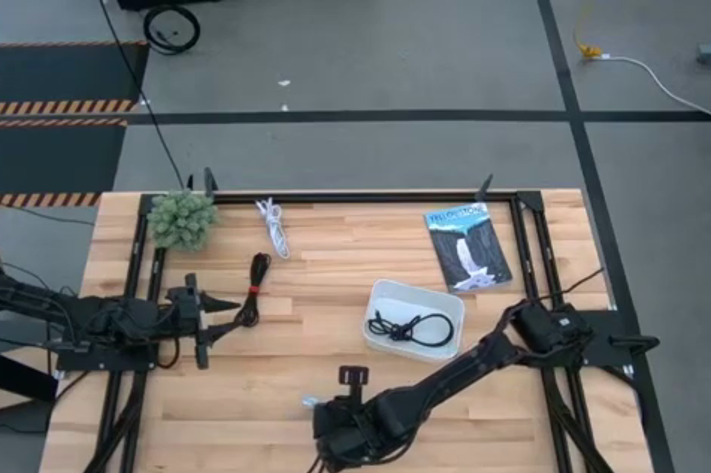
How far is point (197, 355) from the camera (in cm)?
85.3
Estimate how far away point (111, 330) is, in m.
0.830
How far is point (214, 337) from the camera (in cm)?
91.6
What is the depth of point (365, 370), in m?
0.863
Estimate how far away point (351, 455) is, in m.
0.715
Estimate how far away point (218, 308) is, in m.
0.938
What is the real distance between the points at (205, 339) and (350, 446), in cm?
34.0
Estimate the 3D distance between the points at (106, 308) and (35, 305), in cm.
11.6
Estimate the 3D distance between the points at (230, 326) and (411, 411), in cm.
39.5
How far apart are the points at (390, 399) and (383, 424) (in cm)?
3.9
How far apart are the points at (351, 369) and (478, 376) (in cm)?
25.7
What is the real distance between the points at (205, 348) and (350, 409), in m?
0.282
